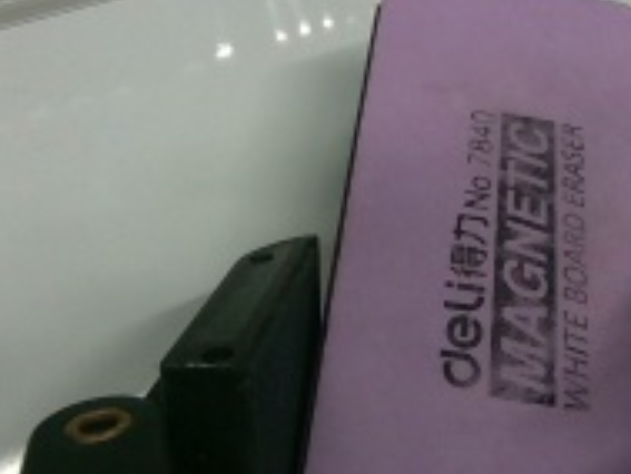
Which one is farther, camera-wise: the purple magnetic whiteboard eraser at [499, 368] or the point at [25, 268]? The point at [25, 268]
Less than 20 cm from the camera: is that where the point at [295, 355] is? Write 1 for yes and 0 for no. 1
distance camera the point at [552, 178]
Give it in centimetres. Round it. Roughly 9 cm
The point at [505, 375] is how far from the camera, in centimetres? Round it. Roughly 8 cm
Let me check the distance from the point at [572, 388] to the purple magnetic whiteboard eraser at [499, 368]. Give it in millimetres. Roughly 9 mm
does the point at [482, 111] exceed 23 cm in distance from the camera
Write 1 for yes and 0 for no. 0
